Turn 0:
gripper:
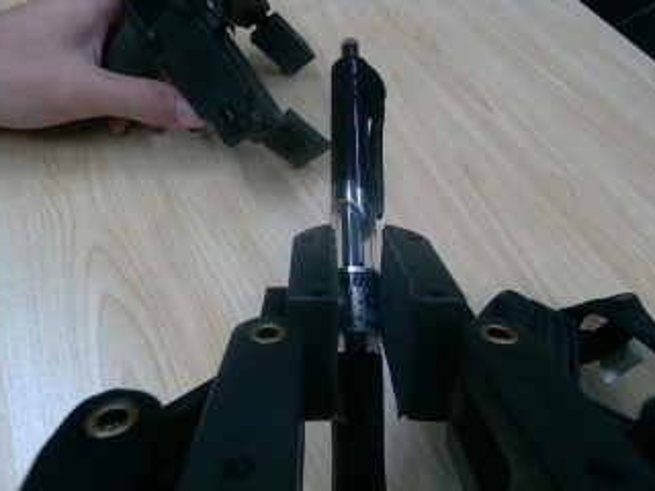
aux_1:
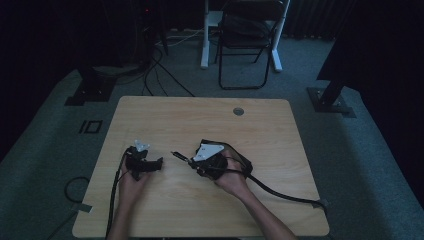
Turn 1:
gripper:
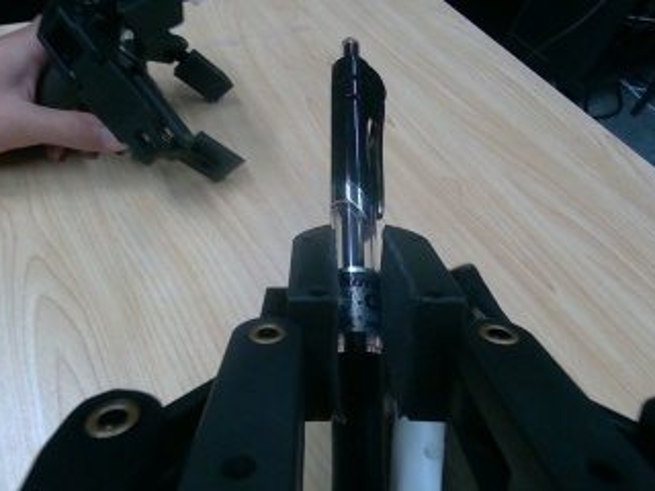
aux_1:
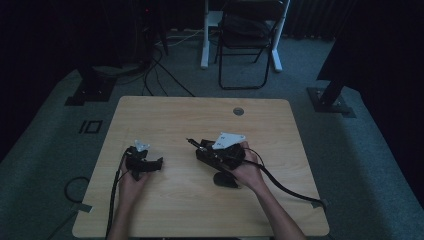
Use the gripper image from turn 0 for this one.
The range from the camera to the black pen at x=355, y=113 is 14.5 cm.
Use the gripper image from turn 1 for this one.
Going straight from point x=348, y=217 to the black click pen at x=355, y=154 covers 2.5 cm.
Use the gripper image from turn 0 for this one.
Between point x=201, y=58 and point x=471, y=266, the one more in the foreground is point x=201, y=58.
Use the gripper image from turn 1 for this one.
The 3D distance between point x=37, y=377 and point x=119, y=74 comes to 16.0 cm.
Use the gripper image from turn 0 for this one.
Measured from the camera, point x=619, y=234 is 28.0 cm away.
